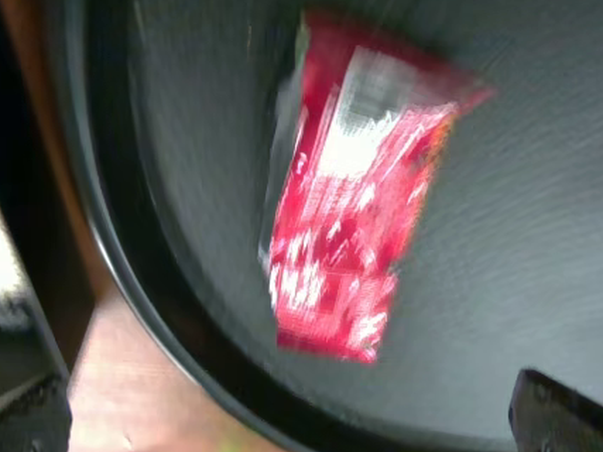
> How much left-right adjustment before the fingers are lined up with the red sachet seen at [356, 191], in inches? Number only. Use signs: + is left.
-0.8
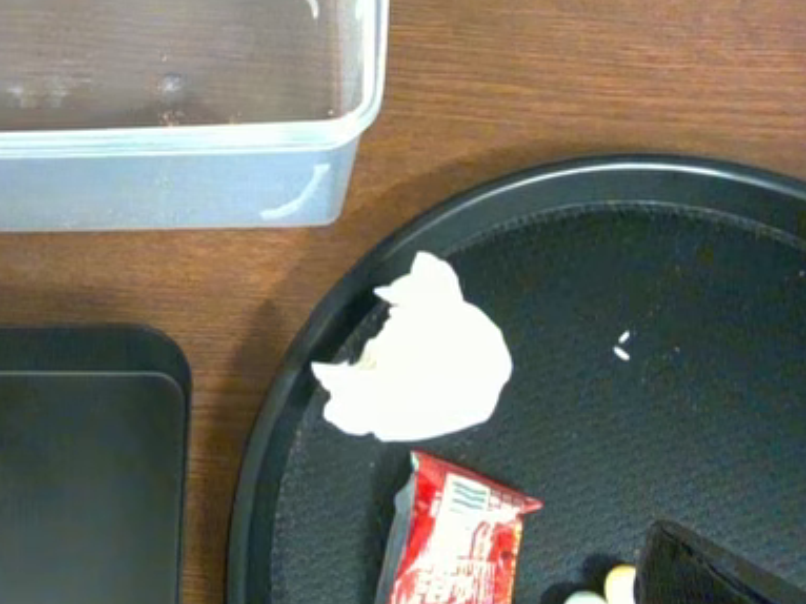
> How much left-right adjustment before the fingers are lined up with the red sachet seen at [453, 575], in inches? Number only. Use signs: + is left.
-2.2
